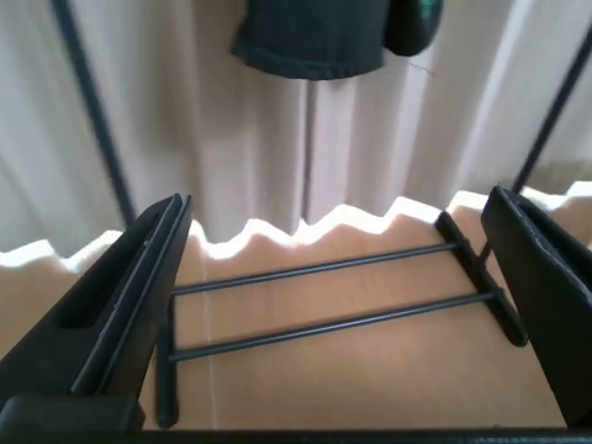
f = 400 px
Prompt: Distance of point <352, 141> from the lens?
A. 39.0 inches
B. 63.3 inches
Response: A

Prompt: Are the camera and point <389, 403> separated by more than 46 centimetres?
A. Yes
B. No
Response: A

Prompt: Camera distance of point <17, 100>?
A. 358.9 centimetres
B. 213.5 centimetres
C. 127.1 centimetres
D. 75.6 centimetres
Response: D

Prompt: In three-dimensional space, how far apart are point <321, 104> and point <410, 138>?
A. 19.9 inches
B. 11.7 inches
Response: B

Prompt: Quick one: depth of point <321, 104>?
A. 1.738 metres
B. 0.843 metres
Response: B

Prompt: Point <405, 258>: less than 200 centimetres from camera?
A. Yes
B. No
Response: A

